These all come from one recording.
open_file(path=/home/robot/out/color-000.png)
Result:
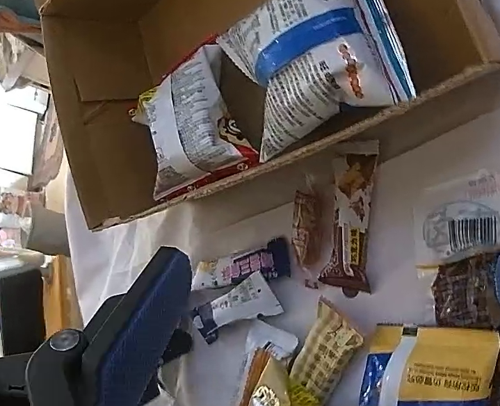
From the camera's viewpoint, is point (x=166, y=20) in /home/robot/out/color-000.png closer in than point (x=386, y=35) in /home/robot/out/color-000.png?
no
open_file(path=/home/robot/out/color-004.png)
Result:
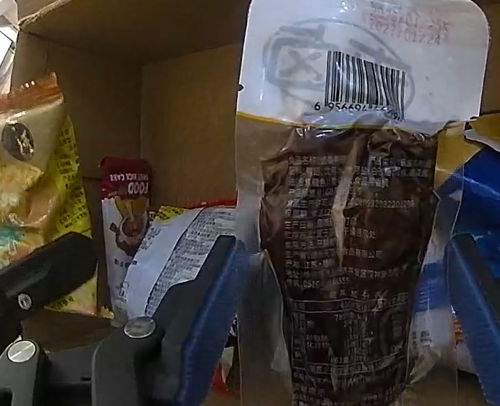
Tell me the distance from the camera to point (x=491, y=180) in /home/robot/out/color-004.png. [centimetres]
11.7 cm
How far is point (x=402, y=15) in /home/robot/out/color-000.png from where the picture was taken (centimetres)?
21.7 cm
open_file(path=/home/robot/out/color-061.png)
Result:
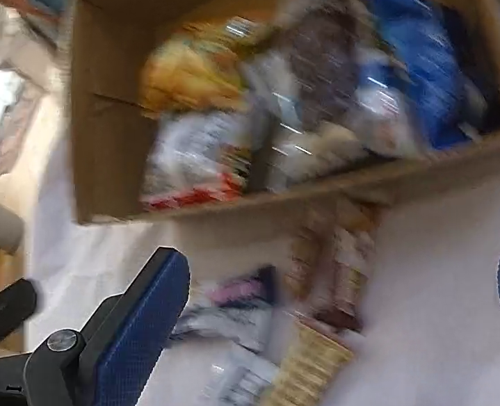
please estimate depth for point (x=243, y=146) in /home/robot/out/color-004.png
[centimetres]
11.5 cm
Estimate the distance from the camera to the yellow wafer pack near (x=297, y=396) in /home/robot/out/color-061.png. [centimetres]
22.3 cm
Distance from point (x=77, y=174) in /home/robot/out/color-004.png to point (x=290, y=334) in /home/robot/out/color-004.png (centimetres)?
10.0 cm
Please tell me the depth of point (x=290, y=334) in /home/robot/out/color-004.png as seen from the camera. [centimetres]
11.4 cm
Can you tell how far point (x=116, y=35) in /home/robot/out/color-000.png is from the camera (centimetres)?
35.0 cm
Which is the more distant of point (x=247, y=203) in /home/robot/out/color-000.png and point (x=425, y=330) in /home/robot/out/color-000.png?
point (x=247, y=203) in /home/robot/out/color-000.png
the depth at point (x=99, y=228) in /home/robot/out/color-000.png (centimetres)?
29.6 cm
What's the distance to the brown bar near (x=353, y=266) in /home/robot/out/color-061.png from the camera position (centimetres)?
24.0 cm
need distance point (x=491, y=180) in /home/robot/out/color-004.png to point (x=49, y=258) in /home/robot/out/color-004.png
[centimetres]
15.0 cm
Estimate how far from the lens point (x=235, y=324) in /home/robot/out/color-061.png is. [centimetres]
26.3 cm
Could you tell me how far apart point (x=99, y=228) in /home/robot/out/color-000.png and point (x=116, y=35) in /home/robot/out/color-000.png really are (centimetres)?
17.2 cm
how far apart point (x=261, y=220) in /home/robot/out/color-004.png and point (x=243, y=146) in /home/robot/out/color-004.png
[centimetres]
2.0 cm
